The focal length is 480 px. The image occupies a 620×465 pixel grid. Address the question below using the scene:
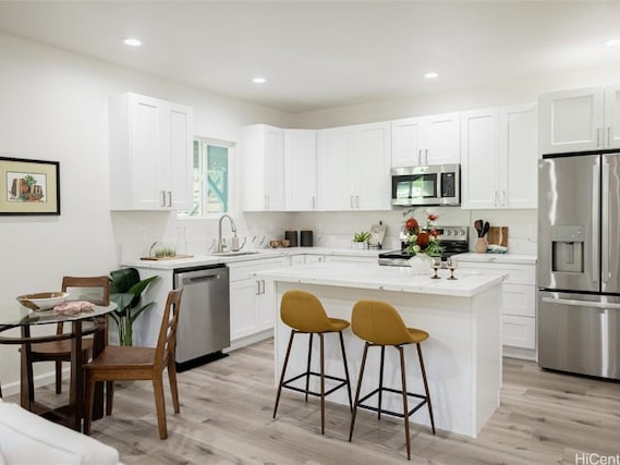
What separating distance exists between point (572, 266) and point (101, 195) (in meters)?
4.16

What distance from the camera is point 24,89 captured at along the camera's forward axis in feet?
12.5

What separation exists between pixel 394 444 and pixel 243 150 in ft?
13.0

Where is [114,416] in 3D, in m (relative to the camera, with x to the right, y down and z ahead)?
(-1.34, 1.27, 3.34)

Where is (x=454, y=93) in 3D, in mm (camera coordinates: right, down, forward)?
(1627, -1565, 5398)

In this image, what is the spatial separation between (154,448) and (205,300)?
177 centimetres

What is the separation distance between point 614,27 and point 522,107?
3.76 ft

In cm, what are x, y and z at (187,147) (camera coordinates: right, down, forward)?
(-122, -85, 484)

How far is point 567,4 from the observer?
10.6ft

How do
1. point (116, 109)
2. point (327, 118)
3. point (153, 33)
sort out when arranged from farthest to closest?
point (327, 118)
point (116, 109)
point (153, 33)

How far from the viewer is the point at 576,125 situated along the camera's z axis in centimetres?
410

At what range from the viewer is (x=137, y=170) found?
14.3ft

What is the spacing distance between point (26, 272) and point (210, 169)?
2318 mm

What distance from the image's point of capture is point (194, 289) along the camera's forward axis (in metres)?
4.42

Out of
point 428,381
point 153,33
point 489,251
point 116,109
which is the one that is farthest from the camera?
point 489,251

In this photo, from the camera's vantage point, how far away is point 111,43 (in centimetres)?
389

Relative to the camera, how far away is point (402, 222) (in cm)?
581

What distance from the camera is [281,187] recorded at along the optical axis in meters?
5.96

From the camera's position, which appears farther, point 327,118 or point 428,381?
point 327,118

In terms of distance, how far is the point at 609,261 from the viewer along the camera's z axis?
3.91m

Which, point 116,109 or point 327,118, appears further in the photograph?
point 327,118

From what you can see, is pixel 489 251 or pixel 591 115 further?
pixel 489 251

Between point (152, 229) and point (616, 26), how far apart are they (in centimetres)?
433
